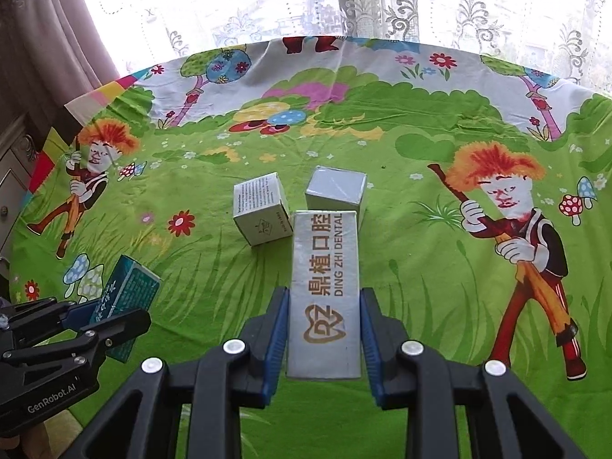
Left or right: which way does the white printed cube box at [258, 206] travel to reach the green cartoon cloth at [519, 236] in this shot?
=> right
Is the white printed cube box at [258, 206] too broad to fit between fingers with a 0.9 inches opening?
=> yes
